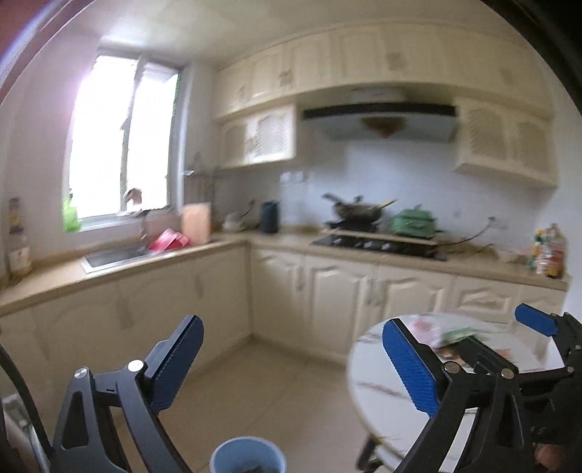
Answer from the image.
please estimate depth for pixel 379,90 About 117.6 centimetres
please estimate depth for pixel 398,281 About 119.6 centimetres
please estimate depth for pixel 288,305 About 162.1 centimetres
